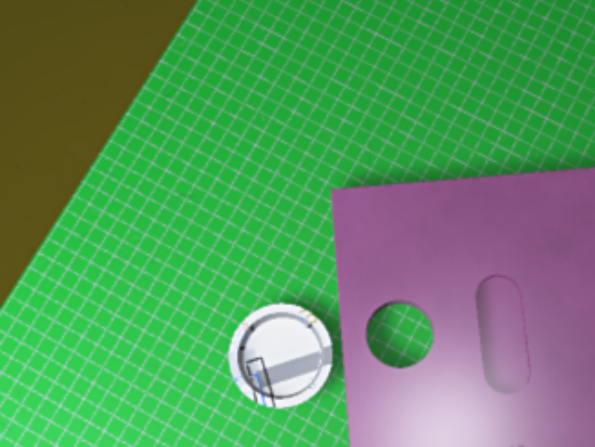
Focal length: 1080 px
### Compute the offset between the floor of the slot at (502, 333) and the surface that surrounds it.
0.5 centimetres

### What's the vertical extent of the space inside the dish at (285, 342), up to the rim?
0.7 centimetres

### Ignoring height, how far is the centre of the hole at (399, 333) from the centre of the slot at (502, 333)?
5.5 centimetres

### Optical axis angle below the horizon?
75°

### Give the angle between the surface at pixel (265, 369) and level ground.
0°

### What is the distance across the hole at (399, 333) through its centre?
3.6 centimetres

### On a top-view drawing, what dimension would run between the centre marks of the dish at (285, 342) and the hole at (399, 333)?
6.4 centimetres

